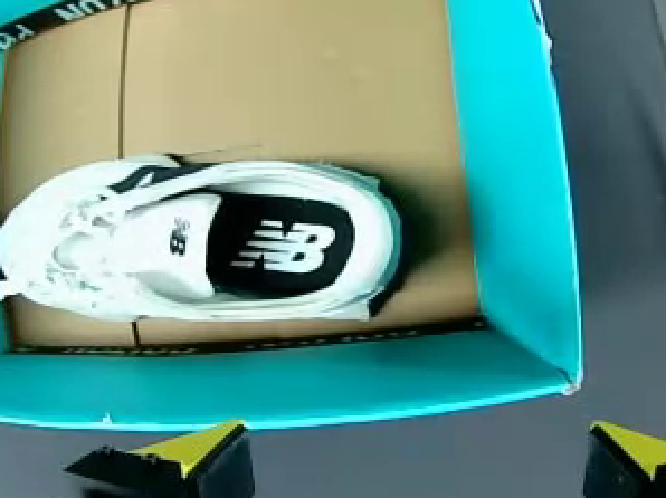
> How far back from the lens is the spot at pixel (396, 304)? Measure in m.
0.32
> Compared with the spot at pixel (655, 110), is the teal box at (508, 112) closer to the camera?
yes
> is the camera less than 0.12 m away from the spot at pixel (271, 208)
no
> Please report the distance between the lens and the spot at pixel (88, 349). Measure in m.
0.33
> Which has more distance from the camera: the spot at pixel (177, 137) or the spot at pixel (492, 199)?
spot at pixel (177, 137)
